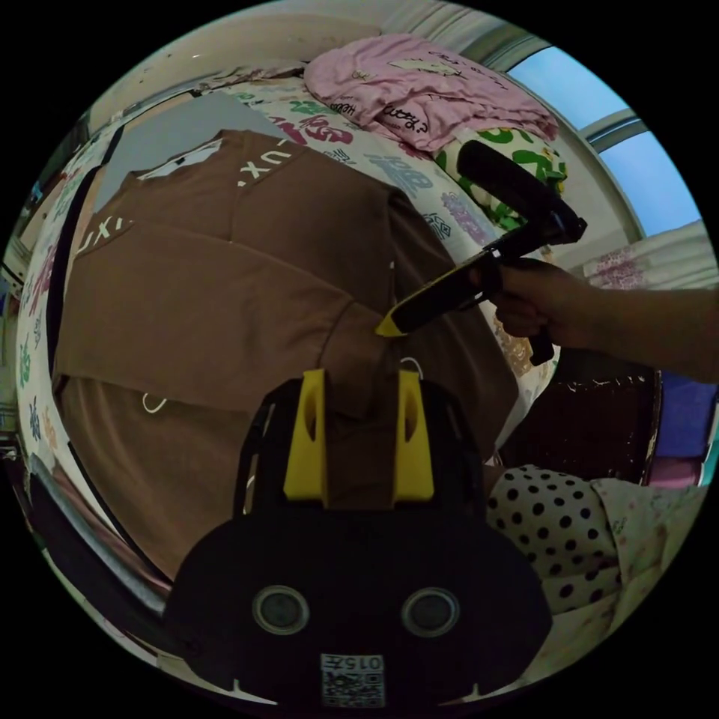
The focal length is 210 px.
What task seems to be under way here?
A brown long-sleeved garment is being folded on a bed with hand-held grippers.
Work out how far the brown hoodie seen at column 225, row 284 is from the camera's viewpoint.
21.1 centimetres
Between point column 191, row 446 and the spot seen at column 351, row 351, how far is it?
22.3 centimetres
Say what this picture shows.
It shows a brown top with white lettering laid out on a patterned bed cover, with a black and yellow gripper in front and another held in a person's hand.
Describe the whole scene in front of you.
A brown long-sleeved top with white letters is spread over a light bed cover printed with colourful characters, and your yellow jaws are at one of its sleeves. On the right, a person's hand holds another black gripper with a yellow tip. Behind the top are a pink cloth with dark writing, a green and white patterned item and a window.
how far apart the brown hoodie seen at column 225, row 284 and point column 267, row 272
5.4 centimetres
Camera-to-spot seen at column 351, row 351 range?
25.3 centimetres
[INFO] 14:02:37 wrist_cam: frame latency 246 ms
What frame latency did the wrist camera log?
246 ms
